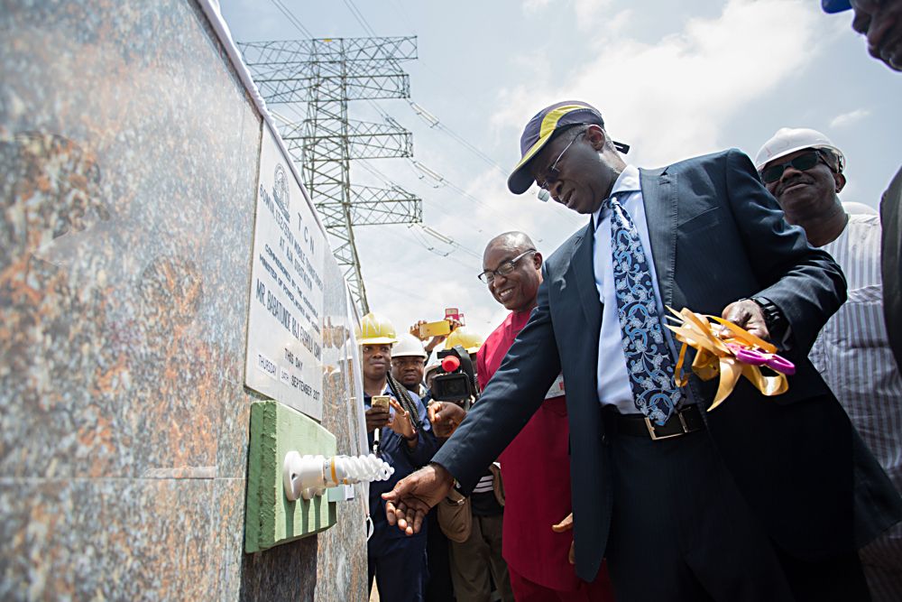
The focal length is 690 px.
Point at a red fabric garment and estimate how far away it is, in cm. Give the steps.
Position in the image: (533, 476)
Opposite edges: (509, 314), (552, 588)
Span in pixels = √((552 − 509)² + (588 − 314)²) = 277 px
True span ≈ 75.7 cm
Depth = focal length × true span ÷ span in pixels = 690 × 75.7 ÷ 277 = 188.6 cm
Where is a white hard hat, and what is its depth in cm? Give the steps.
Position in the image: (794, 144)
Opposite edges: (758, 152), (832, 143)
Span in pixels = √((832 − 758)² + (152 − 143)²) = 75 px
True span ≈ 22.1 cm
Depth = focal length × true span ÷ span in pixels = 690 × 22.1 ÷ 75 = 203.3 cm
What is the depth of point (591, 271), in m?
1.52
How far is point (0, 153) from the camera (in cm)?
54.3
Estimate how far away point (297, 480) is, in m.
0.99
